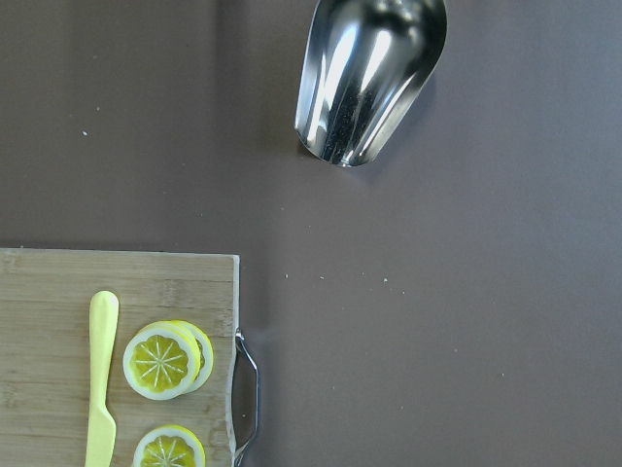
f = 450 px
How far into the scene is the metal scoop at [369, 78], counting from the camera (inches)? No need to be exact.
Measured from the camera, the metal scoop at [369, 78] is 13 inches away.
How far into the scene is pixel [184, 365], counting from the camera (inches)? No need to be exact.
Measured from the camera, pixel [184, 365] is 14 inches away.
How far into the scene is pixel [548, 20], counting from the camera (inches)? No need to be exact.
Measured from the camera, pixel [548, 20] is 14 inches away.
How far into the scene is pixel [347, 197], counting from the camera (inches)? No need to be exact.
Measured from the camera, pixel [347, 197] is 14 inches away.
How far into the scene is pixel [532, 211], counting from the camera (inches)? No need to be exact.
Measured from the camera, pixel [532, 211] is 14 inches away.
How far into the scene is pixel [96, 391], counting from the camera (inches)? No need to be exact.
Measured from the camera, pixel [96, 391] is 14 inches away.
